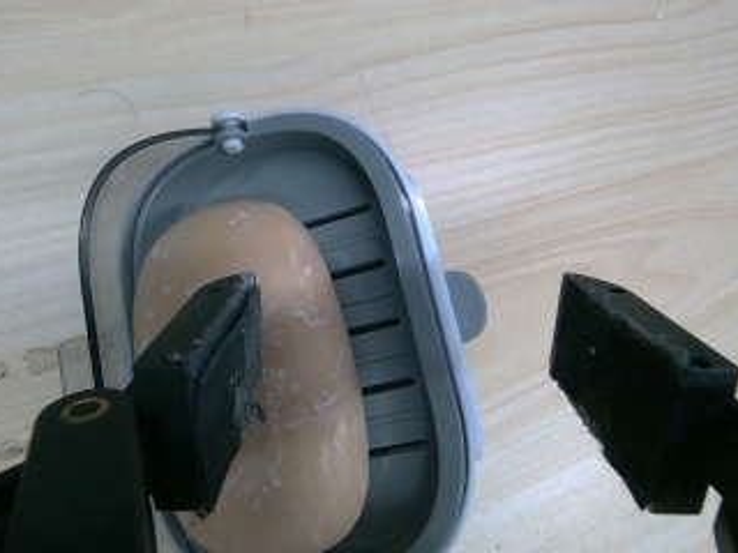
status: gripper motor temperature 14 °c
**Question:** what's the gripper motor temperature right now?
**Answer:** it's 14 °c

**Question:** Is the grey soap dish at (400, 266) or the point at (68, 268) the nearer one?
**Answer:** the grey soap dish at (400, 266)

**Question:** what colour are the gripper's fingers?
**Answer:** the gripper's fingers are black.

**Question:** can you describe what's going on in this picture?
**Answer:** a gripper is reaching over an open soap dish with a bar of soap inside. one finger is over the soap and the other is off to the right, above the wood-grain surface.

